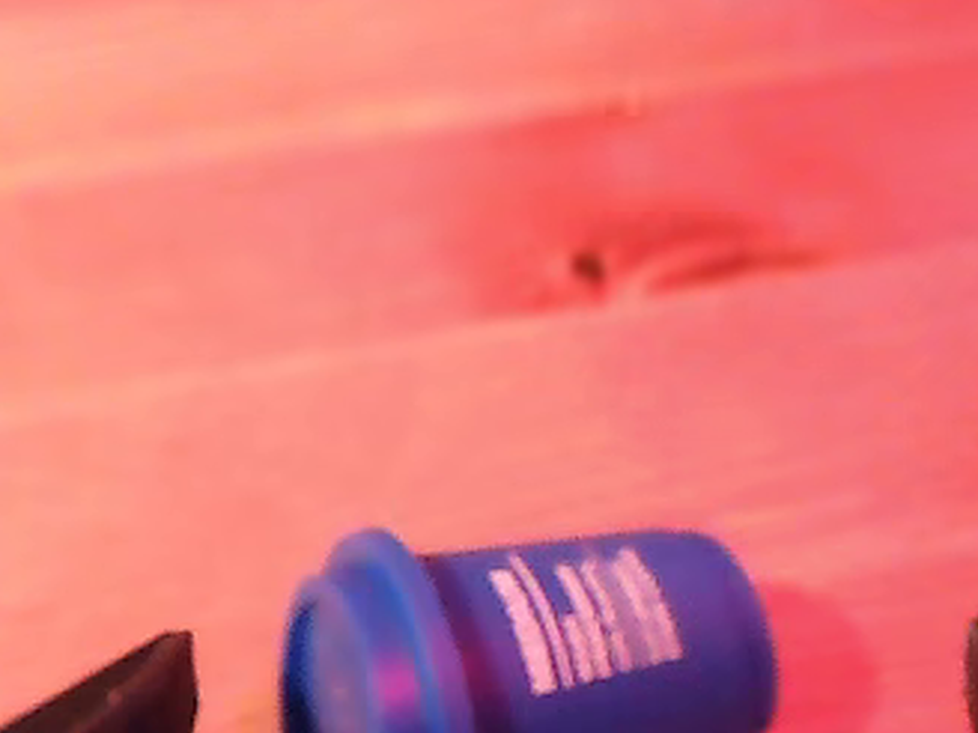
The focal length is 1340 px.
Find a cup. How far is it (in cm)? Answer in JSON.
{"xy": [487, 698], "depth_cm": 11.9}
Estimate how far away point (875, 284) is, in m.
0.199
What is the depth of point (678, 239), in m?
0.205
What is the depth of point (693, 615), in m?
0.132
